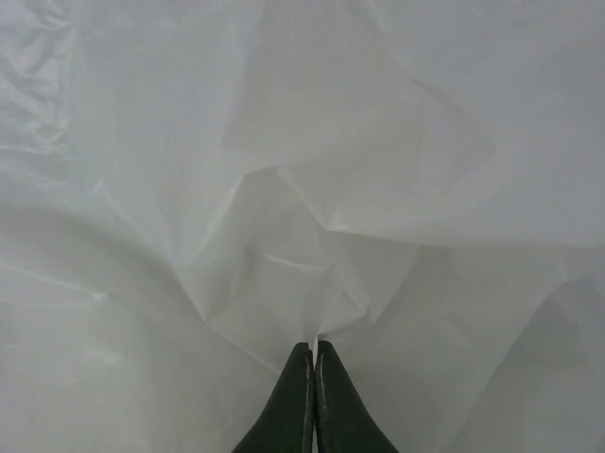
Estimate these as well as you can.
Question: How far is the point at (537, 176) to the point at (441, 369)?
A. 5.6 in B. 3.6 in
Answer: B.

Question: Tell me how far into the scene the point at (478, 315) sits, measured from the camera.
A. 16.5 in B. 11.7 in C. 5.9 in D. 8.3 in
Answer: C.

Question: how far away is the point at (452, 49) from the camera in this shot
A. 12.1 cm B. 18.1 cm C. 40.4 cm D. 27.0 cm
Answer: B.

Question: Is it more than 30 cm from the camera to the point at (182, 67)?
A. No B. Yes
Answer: A.

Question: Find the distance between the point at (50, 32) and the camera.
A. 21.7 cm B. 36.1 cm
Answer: A.

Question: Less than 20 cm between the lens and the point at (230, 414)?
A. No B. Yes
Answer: B.

